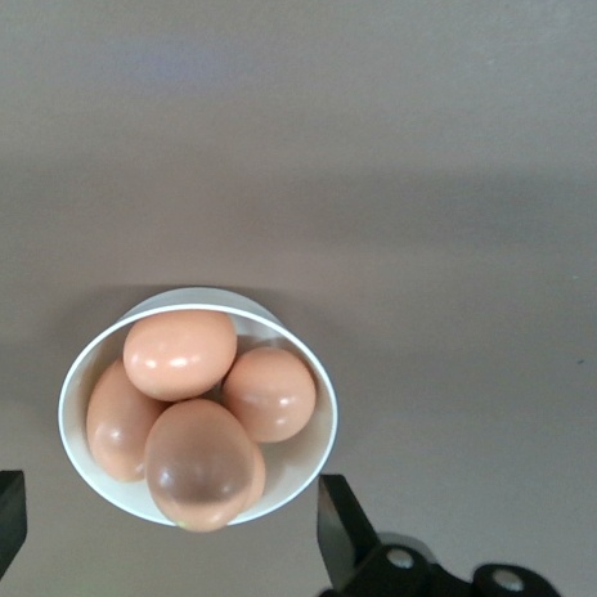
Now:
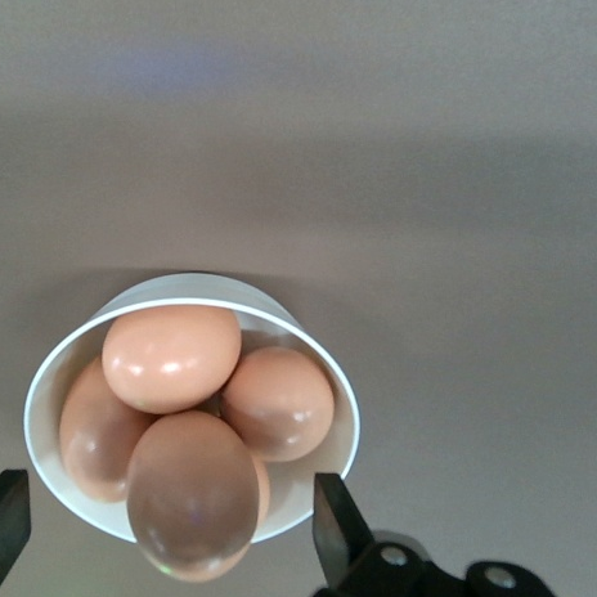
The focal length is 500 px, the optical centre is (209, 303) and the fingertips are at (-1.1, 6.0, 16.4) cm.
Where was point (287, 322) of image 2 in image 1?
[275, 324]
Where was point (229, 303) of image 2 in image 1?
[226, 307]
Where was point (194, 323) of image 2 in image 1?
[198, 325]
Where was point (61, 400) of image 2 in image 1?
[87, 396]
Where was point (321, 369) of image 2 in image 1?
[304, 365]
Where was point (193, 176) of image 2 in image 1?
[194, 207]
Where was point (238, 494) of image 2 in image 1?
[236, 464]
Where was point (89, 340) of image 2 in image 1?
[111, 342]
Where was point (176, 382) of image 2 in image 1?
[184, 374]
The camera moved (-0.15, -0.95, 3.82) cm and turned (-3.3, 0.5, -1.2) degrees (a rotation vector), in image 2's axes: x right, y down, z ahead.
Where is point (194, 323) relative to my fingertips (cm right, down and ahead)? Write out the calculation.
Same point in image 1: (198, 325)
Lens distortion: small
With the camera's turn undone = (198, 325) rotated by (3.3, -0.5, 1.2) degrees = (193, 296)
Shift in y = 296 − 323 = -27 px
Pixels from centre = 296 − 303 = -7 px
Depth = (focal length × move down − pixels from centre × move ahead) ÷ shift = (500 × (-0.95) − (-7) × 3.82) ÷ (-27) = (-475 − (-26.74)) ÷ (-27) = -448.26 ÷ (-27) = 16.6 cm
Right of the camera = (x − centre x) × depth ÷ focal length = (194 − 209) × 16.6 ÷ 500 = -0.5 cm
Down from the camera = (y − centre y) × depth ÷ focal length = (323 − 303) × 16.6 ÷ 500 = 0.7 cm
From the fingertips = (right, down, depth) − fingertips = (-0.5, 0.7, 16.6) − (-1.1, 6.0, 16.4) = (0.6, -5.3, 0.2) cm
Between the fingers? no
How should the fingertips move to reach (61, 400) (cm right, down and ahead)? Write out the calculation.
Same point in image 1: (87, 396)
Lens distortion: small
With the camera's turn undone = (87, 396) rotated by (3.3, -0.5, 1.2) degrees = (82, 364)
Shift in y = 364 − 400 = -36 px
Pixels from centre = 364 − 303 = 61 px
Depth = (focal length × move down − pixels from centre × move ahead) ÷ shift = (500 × (-0.95) − 61 × 3.82) ÷ (-36) = (-475 − 233.02) ÷ (-36) = -708.02 ÷ (-36) = 19.7 cm
Right of the camera = (x − centre x) × depth ÷ focal length = (61 − 209) × 19.7 ÷ 500 = -5.8 cm
Down from the camera = (y − centre y) × depth ÷ focal length = (400 − 303) × 19.7 ÷ 500 = 3.8 cm
From the fingertips = (right, down, depth) − fingertips = (-5.8, 3.8, 19.7) − (-1.1, 6.0, 16.4) = (-4.7, -2.2, 3.3) cm
Between the fingers? no
